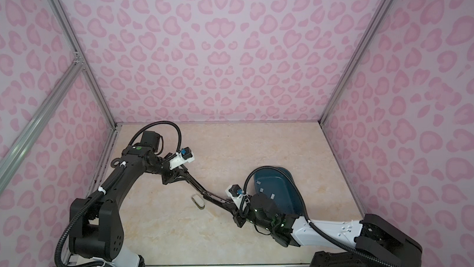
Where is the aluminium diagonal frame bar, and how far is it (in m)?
(62, 85), 0.817 m
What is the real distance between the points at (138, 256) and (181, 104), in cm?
75.6
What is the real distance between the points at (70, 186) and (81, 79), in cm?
46.9
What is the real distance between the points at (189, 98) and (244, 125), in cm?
34.1
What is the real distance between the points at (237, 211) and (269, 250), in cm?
22.4
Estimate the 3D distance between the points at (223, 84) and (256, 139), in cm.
33.6
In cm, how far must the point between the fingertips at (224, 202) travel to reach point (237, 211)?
9.5
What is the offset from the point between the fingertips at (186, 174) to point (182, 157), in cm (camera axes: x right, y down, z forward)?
-0.5, -7.0, -10.9
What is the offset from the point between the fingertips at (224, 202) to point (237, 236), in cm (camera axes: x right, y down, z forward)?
4.9, 13.4, 1.2
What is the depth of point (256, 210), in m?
0.65
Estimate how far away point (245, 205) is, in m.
0.75
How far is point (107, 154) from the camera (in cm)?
113.1
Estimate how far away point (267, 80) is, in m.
1.07
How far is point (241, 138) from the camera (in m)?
1.17
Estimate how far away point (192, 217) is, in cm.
89.4
